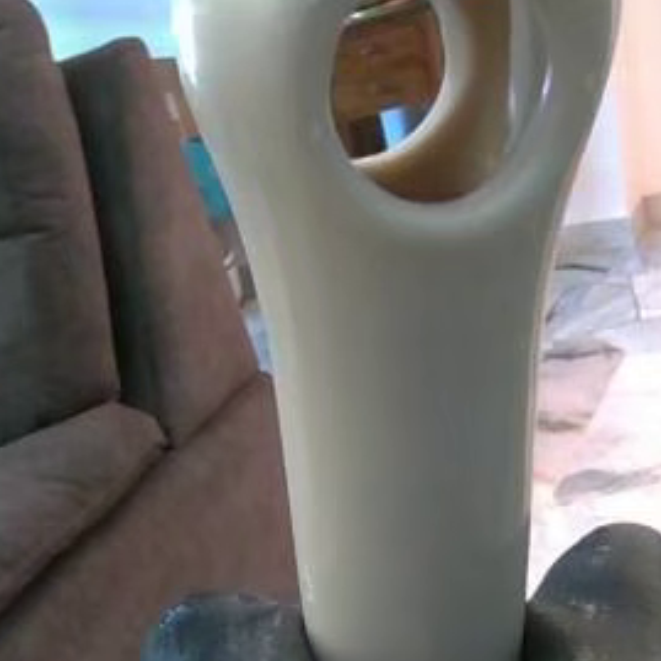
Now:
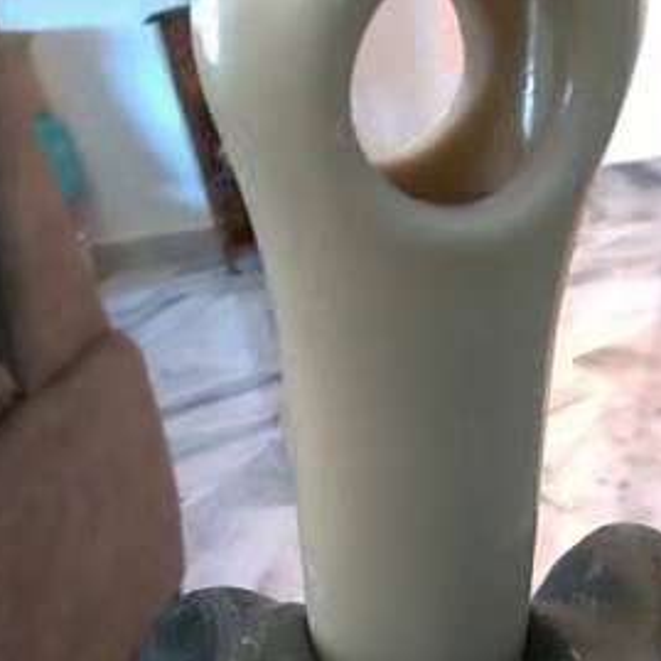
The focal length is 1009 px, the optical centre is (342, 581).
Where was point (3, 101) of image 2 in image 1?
[159, 148]
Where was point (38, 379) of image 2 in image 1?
[186, 429]
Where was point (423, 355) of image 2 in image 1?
moved
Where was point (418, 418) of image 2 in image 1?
moved
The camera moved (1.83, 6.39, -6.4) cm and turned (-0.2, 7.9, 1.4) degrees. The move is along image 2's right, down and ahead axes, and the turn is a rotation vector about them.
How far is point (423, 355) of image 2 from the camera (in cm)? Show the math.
Same point in image 1: it moved, so can't triangulate
Estimated depth: about 7.0 cm
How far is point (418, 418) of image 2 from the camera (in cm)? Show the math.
Same point in image 1: it moved, so can't triangulate
Estimated depth: about 7.3 cm
